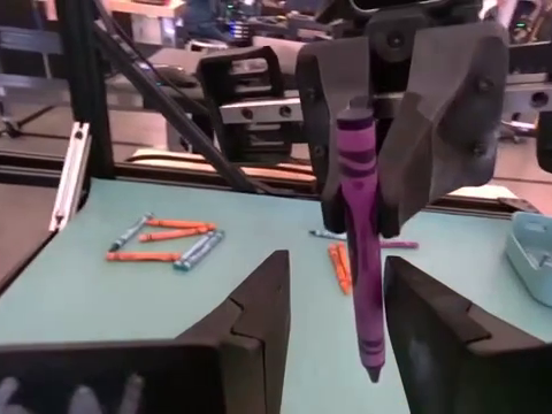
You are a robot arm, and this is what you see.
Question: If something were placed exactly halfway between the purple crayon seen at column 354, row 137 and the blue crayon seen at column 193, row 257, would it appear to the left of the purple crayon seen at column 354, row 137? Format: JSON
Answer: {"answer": "yes"}

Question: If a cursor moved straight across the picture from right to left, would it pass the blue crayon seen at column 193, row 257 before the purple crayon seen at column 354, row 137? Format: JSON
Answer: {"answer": "no"}

